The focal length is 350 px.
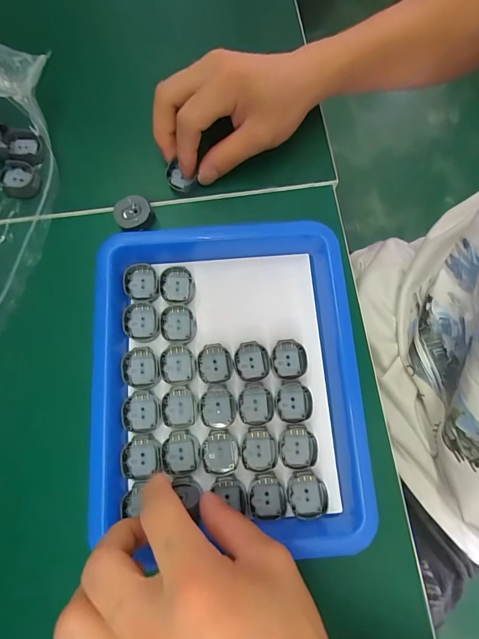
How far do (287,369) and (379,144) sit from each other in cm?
110.5

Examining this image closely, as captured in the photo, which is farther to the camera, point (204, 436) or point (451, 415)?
point (451, 415)

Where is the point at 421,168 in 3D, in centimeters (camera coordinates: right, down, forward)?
(59.2, -49.1, 114.6)

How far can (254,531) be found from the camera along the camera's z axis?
17.8 cm

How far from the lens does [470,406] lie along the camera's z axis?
10.01 inches

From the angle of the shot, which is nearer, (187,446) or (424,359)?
(187,446)

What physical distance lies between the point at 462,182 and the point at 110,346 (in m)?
1.271

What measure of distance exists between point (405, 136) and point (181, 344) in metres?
1.201

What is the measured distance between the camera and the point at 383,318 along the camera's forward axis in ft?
1.127

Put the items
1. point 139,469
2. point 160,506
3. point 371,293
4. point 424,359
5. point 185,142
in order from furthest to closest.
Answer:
point 371,293 → point 424,359 → point 185,142 → point 139,469 → point 160,506

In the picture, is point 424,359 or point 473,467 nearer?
point 473,467

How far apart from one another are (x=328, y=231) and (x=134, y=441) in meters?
0.200

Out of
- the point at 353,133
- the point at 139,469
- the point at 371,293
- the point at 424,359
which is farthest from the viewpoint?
the point at 353,133

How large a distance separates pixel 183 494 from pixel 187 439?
34mm

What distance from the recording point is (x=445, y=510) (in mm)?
322

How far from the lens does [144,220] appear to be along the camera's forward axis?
0.896ft

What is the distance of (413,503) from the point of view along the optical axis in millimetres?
327

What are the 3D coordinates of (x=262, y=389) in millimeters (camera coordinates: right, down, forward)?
(16, 49, 245)

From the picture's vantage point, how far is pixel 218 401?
0.243 meters

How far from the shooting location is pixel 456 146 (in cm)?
115.2

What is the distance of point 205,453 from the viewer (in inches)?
9.27

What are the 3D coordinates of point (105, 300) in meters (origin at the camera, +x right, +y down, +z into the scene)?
(-0.100, -0.014, 0.264)

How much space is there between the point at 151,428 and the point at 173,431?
0.051 ft
